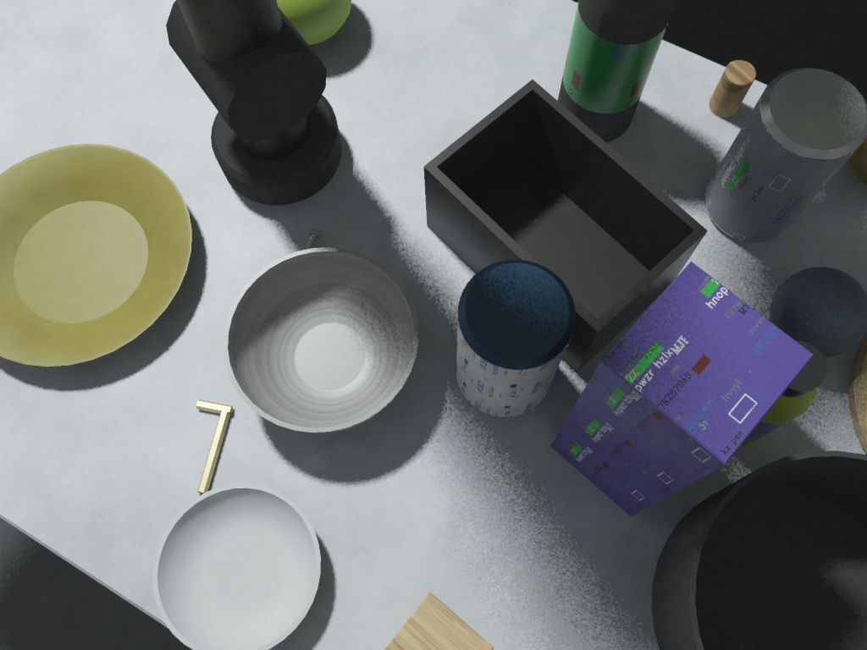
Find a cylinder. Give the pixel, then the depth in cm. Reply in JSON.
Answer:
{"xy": [732, 88], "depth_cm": 59.8}

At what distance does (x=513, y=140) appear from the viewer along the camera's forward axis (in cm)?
58.3

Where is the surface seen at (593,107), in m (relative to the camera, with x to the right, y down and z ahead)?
(0.116, -0.157, 0.584)

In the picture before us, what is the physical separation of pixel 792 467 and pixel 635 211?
0.624 ft

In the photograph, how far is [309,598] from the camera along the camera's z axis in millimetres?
494

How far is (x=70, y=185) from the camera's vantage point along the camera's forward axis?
61.0 cm

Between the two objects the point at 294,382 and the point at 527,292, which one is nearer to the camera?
the point at 527,292

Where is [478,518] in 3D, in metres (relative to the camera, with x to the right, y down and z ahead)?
(0.030, 0.127, 0.530)

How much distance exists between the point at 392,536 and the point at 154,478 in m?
0.165

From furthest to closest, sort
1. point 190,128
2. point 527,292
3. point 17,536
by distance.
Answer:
point 17,536
point 190,128
point 527,292

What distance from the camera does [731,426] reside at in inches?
13.87

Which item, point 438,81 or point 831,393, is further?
point 438,81

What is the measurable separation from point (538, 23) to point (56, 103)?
0.396m

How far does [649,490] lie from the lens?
45.4 centimetres

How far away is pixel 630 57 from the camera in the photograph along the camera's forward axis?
1.735 feet

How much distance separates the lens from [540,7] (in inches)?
26.40

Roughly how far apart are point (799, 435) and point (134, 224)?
0.498 m

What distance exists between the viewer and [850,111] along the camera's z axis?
1.604ft
